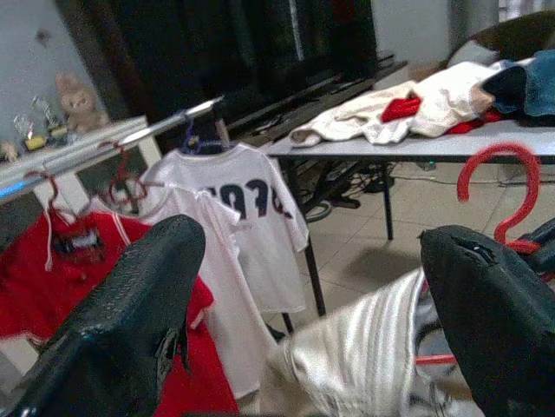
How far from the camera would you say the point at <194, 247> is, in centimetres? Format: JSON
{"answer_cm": 9.4}
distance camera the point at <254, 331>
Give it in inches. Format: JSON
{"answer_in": 36.3}
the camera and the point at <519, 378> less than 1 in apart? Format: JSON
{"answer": false}
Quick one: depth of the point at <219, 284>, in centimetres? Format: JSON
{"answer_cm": 84.7}
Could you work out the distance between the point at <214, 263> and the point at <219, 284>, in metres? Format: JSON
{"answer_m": 0.059}
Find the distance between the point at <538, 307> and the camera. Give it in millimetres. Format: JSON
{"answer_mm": 62}
